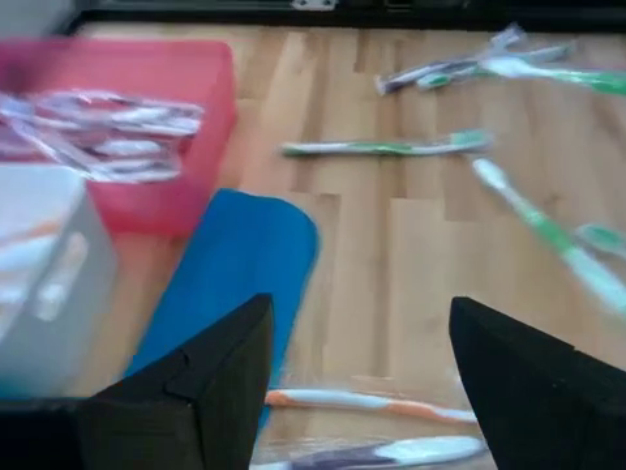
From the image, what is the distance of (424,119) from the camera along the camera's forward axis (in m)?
0.414

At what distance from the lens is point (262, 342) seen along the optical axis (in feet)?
0.304

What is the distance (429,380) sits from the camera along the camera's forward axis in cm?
26.4

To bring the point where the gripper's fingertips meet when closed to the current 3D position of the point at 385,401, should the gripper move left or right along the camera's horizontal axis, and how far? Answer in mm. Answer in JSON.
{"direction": "right", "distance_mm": 31}

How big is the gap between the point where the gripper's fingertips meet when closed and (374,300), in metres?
0.196

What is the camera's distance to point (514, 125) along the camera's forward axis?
402mm

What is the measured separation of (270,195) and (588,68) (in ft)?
1.246

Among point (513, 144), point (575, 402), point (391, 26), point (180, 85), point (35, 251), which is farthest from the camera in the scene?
point (391, 26)

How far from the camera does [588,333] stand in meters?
0.276

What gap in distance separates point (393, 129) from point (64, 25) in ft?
1.435

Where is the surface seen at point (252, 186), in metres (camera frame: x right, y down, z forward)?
(-0.053, -0.043, 0.373)

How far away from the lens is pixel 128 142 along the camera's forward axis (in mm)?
394

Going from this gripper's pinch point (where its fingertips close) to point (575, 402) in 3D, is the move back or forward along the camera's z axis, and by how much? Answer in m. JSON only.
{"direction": "back", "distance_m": 0.049}

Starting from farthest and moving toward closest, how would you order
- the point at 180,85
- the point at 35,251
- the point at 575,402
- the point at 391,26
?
the point at 391,26 → the point at 180,85 → the point at 35,251 → the point at 575,402

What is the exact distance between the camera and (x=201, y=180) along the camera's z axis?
13.27 inches

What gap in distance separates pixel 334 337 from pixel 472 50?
0.381m

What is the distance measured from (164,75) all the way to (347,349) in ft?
1.055

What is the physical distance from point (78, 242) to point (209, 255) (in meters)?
0.090

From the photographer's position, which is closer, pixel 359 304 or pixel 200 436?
pixel 200 436

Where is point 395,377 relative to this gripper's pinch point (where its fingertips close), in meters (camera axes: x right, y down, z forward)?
(0.040, 0.071, 0.158)

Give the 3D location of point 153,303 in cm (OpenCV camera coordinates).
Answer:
(-11.6, 5.0, 30.8)

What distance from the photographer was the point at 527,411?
0.236 ft

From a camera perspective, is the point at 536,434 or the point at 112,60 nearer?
the point at 536,434

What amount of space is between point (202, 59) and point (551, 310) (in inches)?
14.43

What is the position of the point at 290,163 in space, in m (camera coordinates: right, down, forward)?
(-0.021, -0.065, 0.388)

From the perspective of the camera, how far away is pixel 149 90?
1.429 ft

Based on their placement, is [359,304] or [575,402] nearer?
[575,402]
